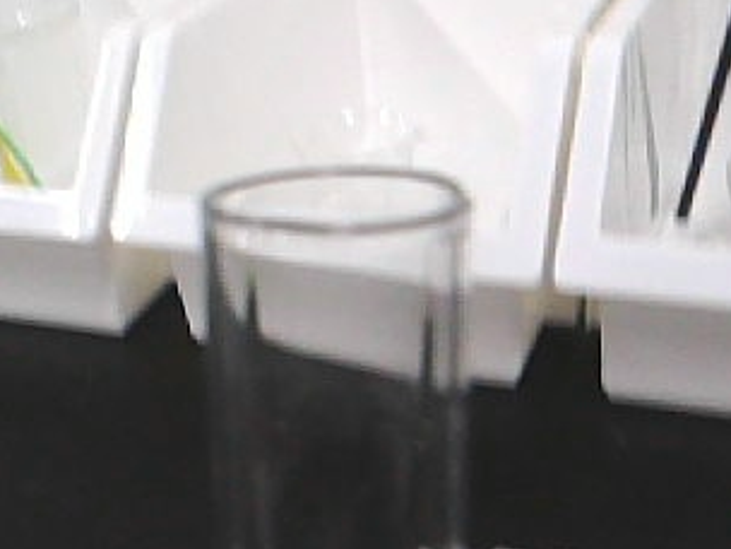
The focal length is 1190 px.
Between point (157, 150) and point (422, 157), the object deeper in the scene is point (422, 157).
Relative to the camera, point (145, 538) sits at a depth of 35.8 cm.
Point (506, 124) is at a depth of 58.5 cm.
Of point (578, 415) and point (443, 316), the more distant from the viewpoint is point (578, 415).
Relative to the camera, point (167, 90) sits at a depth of 42.6 cm.
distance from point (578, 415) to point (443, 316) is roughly 31.8 cm
